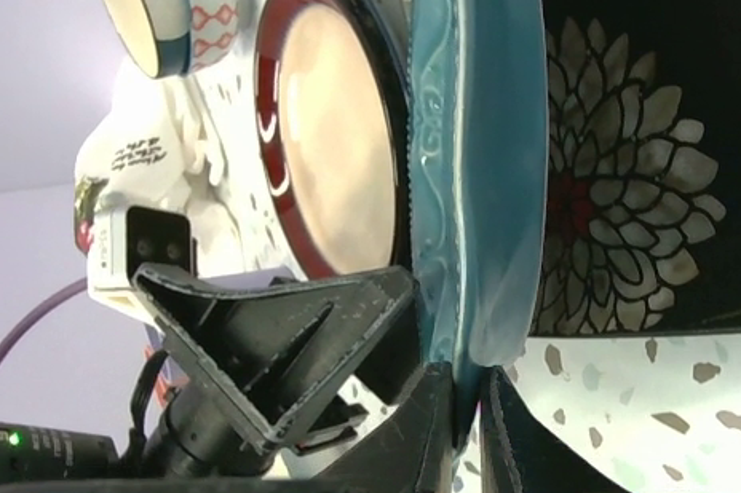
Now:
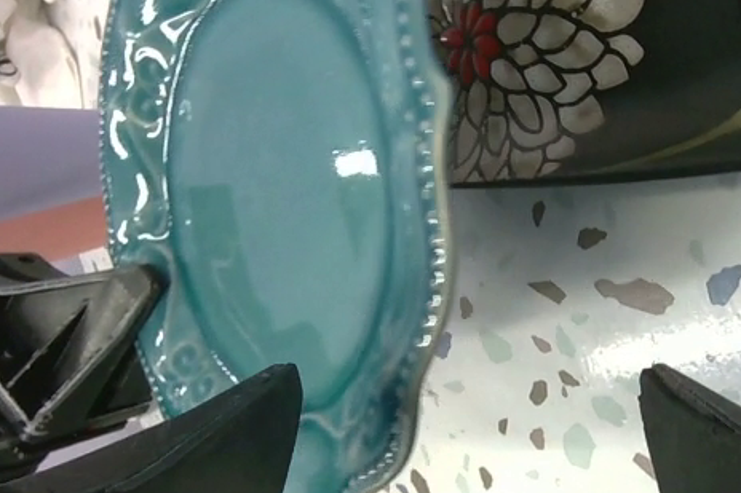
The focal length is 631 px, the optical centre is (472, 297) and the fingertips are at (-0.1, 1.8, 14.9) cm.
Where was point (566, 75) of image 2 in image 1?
[658, 231]
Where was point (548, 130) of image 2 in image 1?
[648, 281]
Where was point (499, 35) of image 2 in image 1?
[592, 199]
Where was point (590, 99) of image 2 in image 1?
[683, 252]
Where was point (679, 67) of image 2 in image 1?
out of view
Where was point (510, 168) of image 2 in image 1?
[617, 319]
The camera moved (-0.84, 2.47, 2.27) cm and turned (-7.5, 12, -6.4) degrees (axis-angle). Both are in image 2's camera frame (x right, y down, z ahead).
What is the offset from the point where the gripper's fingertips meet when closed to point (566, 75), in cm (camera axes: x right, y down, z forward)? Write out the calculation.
Match in image 1: (658, 231)
Lens distortion: small
Without the rotation = (658, 231) rotated by (7.5, -12, 6.4) degrees = (534, 164)
Parallax in y = 164 - 75 = 89 px
Pixels from centre = 164 - 297 = -133 px
Depth = (focal length * move down - pixels from centre * move ahead) / parallax = (631 * 2.47 - (-133) * 2.27) / 89 = (1558.57 - (-301.91)) / 89 = 1860.48 / 89 = 20.9 cm
Right of the camera = (x - centre x) * depth / focal length = (566 - 472) * 20.9 / 631 = 3.1 cm
Down from the camera = (y - centre y) * depth / focal length = (75 - 297) * 20.9 / 631 = -7.4 cm
From the fingertips = (right, down, depth) - fingertips = (3.1, -7.4, 20.9) - (-0.1, 1.8, 14.9) = (3.2, -9.2, 6.0) cm
Would the fingertips close on that exact spot? no
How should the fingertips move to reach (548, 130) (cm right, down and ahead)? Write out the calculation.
Match in image 1: (648, 281)
Lens distortion: small
Without the rotation = (648, 281) rotated by (7.5, -12, 6.4) degrees = (518, 212)
Parallax in y = 212 - 130 = 82 px
Pixels from centre = 212 - 297 = -85 px
Depth = (focal length * move down - pixels from centre * move ahead) / parallax = (631 * 2.47 - (-85) * 2.27) / 82 = (1558.57 - (-192.95)) / 82 = 1751.52 / 82 = 21.4 cm
Right of the camera = (x - centre x) * depth / focal length = (548 - 472) * 21.4 / 631 = 2.6 cm
Down from the camera = (y - centre y) * depth / focal length = (130 - 297) * 21.4 / 631 = -5.7 cm
From the fingertips = (right, down, depth) - fingertips = (2.6, -5.7, 21.4) - (-0.1, 1.8, 14.9) = (2.7, -7.5, 6.5) cm
Would the fingertips close on that exact spot? no
